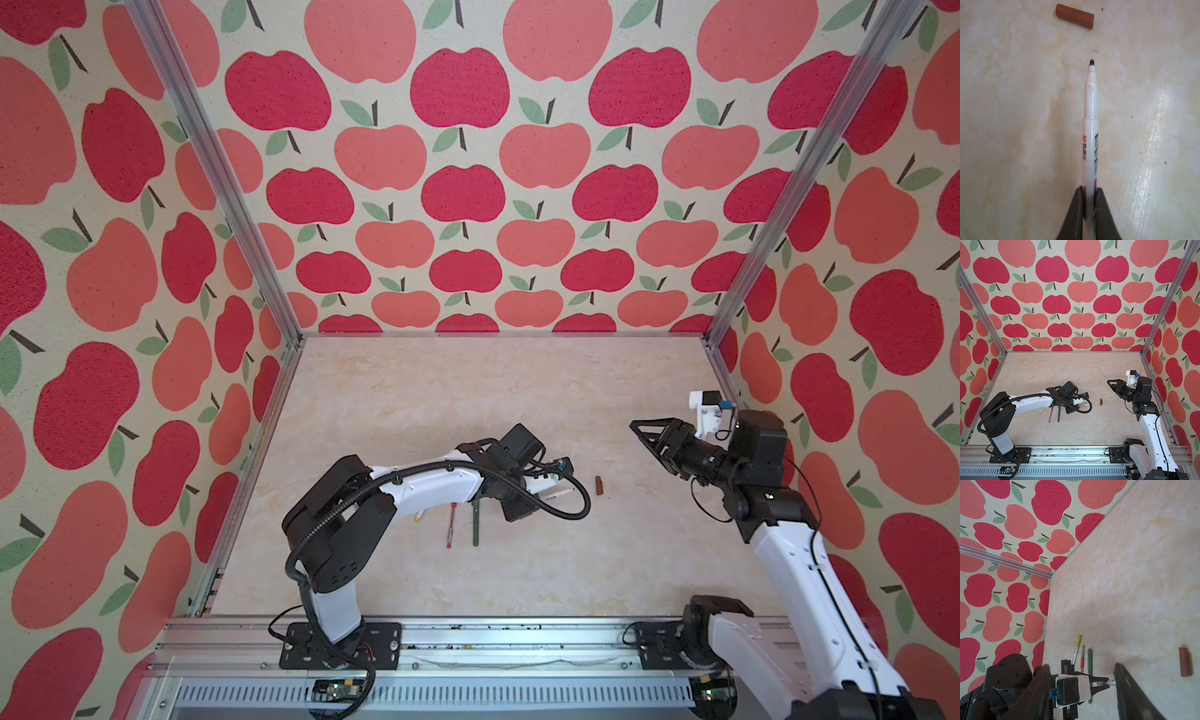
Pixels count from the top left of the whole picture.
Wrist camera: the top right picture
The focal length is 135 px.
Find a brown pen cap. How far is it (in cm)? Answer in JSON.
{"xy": [1074, 15], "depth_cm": 13.8}
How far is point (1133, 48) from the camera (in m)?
0.145
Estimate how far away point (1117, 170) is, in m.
0.136
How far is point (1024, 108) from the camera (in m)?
0.142
